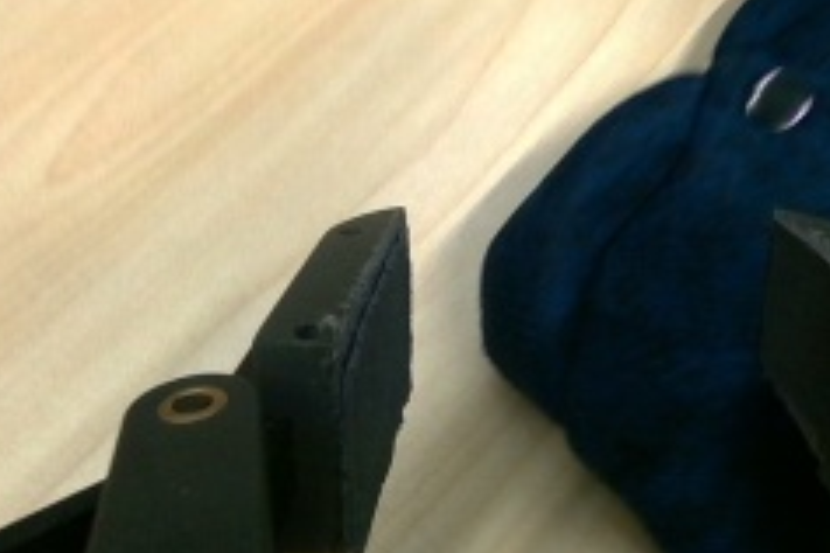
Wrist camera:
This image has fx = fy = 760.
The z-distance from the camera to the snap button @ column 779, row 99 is 17 centimetres.
